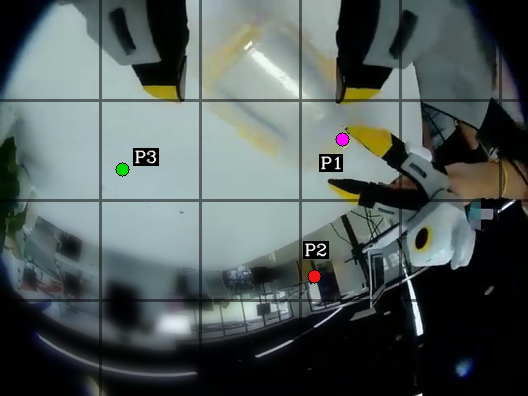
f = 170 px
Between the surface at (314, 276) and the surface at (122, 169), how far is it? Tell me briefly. Around 5.34 m.
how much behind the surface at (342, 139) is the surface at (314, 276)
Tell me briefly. 4.13 m behind.
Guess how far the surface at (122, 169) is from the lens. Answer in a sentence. That's 0.25 m.
